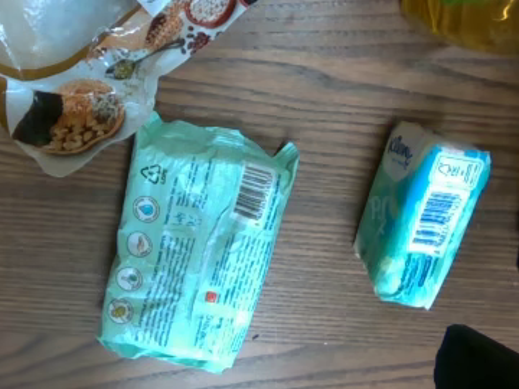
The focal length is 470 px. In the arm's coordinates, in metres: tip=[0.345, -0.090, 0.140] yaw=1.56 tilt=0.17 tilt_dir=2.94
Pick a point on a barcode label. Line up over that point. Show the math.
Barcode label: pixel (257, 183)
Spot straight below the gripper: (198, 175)
Error right in the picture ≈ 0.027 m
Error up in the picture ≈ -0.005 m
Picture right, in the arm's axes = (cos(yaw), sin(yaw)) = (cos(1.56), sin(1.56)) = (0.011, 1.000)
Picture up, in the arm's axes = (-sin(yaw), cos(yaw)) = (-1.000, 0.011)
Move = error right · picture right + error up · picture up = 0.027 · (0.011, 1.000) + (-0.005) · (-1.000, 0.011) = (0.005, 0.027) m
New position = tip + move = (0.345, -0.090) + (0.005, 0.027) = (0.350, -0.063) m
Length of the move = √(0.005² + 0.027²) = 0.027 m
Lined up before the move (within 0.02 m)? 0.027 ≥ 0.02, so no
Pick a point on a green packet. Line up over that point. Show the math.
Green packet: pixel (209, 186)
Spot straight below the gripper: (198, 175)
Error right in the picture ≈ 0.005 m
Error up in the picture ≈ -0.006 m
Picture right, in the arm's axes = (cos(yaw), sin(yaw)) = (cos(1.56), sin(1.56)) = (0.011, 1.000)
Picture up, in the arm's axes = (-sin(yaw), cos(yaw)) = (-1.000, 0.011)
Move = error right · picture right + error up · picture up = 0.005 · (0.011, 1.000) + (-0.006) · (-1.000, 0.011) = (0.006, 0.005) m
New position = tip + move = (0.345, -0.090) + (0.006, 0.005) = (0.351, -0.085) m
Length of the move = √(0.006² + 0.005²) = 0.008 m
Lined up before the move (within 0.02 m)? 0.008 < 0.02, so yes
